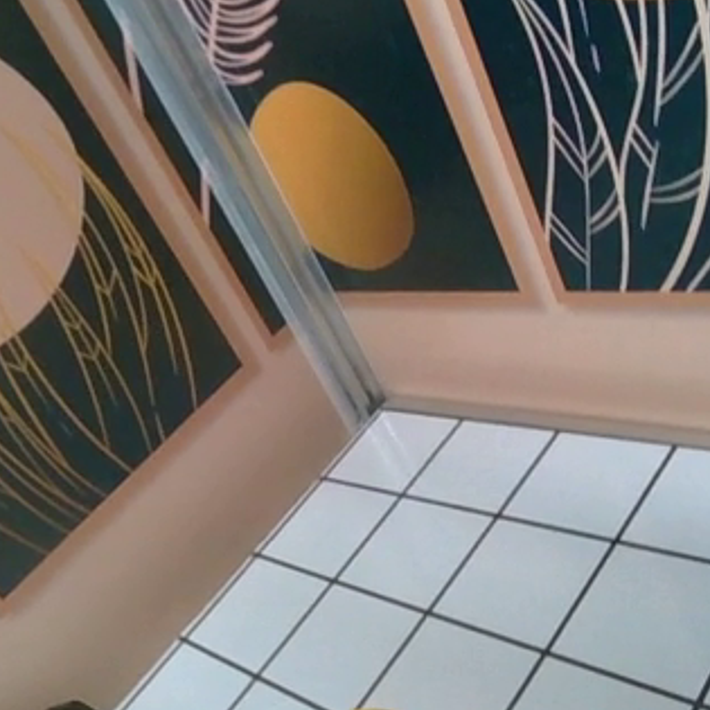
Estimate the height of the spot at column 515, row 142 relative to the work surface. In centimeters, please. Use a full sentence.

Measured up from the work surface, the spot at column 515, row 142 is at 23.7 cm.

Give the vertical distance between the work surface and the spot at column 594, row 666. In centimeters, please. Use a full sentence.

Measured up from the work surface, the spot at column 594, row 666 is at 0.0 cm.

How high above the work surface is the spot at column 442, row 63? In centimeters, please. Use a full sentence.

The spot at column 442, row 63 is 30.2 cm above the work surface.

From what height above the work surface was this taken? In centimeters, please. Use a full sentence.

The lens's height over the work surface is 46.7 cm.

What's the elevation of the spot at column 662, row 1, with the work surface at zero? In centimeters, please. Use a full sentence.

Relative to the work surface, the height of the spot at column 662, row 1 is 30.5 cm.

